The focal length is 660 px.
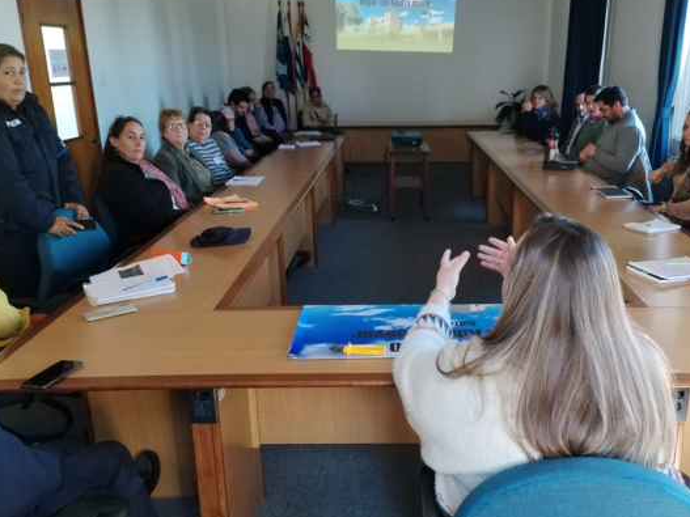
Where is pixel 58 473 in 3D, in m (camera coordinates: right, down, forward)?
(-0.61, 0.46, 1.43)

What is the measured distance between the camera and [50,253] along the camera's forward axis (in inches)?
103

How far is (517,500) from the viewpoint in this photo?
85 cm

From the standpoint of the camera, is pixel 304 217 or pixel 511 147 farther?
pixel 511 147

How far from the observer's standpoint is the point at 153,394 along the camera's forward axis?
204cm

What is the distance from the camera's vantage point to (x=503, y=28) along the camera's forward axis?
8.99 m

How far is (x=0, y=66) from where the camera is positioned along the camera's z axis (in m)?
2.94

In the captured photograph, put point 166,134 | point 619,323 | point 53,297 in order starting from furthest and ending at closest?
1. point 166,134
2. point 53,297
3. point 619,323

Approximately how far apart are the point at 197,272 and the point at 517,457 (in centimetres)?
156

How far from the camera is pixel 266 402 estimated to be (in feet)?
6.89

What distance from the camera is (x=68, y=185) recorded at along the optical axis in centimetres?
349

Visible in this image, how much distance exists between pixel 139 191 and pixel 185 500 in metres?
1.56

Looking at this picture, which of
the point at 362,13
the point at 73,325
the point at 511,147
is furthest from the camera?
the point at 362,13

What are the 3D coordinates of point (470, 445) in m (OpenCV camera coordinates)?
(0.21, 0.31, 1.05)

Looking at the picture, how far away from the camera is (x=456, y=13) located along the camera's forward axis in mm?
8949

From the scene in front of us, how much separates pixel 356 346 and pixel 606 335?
2.53 feet

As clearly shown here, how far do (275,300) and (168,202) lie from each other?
0.76m

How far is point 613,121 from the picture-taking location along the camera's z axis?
440 cm

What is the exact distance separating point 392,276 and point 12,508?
10.7ft

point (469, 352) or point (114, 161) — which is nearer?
point (469, 352)

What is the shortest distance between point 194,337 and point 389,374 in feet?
1.88

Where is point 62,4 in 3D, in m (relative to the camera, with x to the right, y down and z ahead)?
(-2.00, -1.80, 4.89)

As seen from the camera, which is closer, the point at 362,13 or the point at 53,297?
the point at 53,297
